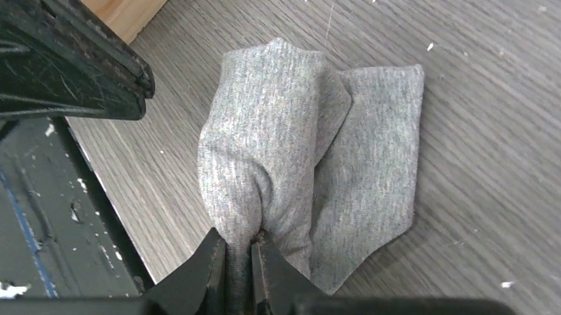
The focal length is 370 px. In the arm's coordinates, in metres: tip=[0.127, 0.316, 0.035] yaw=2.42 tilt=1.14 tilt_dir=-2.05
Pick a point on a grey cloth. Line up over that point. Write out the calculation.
Grey cloth: pixel (311, 135)
Spot straight below the gripper: (262, 241)
Offset right in the image ≈ 0.035 m
Offset up in the image ≈ 0.034 m
Image right, in the arm's axes = (cos(yaw), sin(yaw)) = (cos(2.42), sin(2.42)) = (-0.751, 0.661)
Image up, in the arm's axes = (-sin(yaw), cos(yaw)) = (-0.661, -0.751)
Move = offset right × image right + offset up × image up = 0.035 × (-0.751, 0.661) + 0.034 × (-0.661, -0.751) = (-0.049, -0.002) m
Target = tip + move = (0.127, 0.316) + (-0.049, -0.002) = (0.078, 0.314) m
Distance to move = √((-0.049)² + (-0.002)²) = 0.049 m
Already lined up (within 0.02 m)? 0.049 ≥ 0.02, so no
